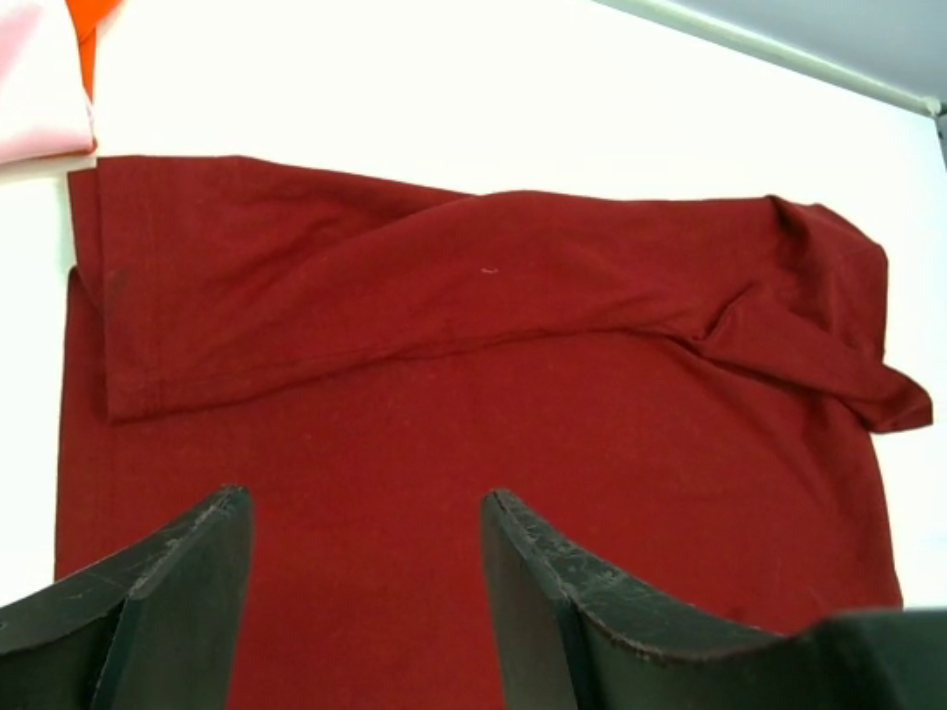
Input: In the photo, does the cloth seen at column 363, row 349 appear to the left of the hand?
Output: yes
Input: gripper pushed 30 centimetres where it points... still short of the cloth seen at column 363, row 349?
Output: no
